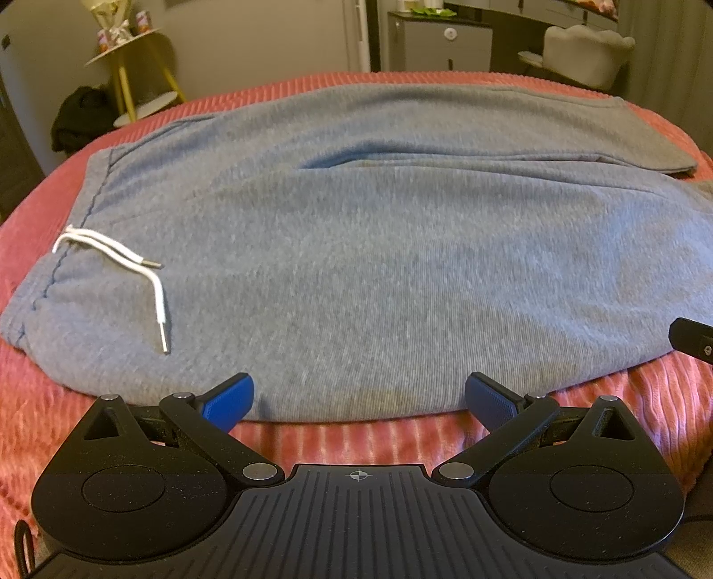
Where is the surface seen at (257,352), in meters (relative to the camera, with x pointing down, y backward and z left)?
(0.036, -0.195, 0.064)

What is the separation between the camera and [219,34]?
4.068ft

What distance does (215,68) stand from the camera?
4.558 ft

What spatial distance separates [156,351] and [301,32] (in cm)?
183.6

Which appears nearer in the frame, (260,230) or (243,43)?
(260,230)

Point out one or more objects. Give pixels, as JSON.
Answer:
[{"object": "pink ribbed bedspread", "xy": [348, 446]}]

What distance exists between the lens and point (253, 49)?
4.462ft

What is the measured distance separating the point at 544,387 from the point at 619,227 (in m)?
0.18

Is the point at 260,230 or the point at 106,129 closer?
the point at 260,230

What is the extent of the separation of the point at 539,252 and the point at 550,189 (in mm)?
76

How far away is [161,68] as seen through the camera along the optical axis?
3.997 ft

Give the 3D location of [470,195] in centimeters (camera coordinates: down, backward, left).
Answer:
(-7.8, -24.6, -8.6)

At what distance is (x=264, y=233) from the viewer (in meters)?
0.24

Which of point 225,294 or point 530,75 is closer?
point 225,294

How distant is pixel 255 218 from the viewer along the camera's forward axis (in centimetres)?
25.2

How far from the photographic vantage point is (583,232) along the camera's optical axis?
0.740 ft

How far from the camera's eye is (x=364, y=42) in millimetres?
1218

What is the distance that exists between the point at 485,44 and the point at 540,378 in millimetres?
1545
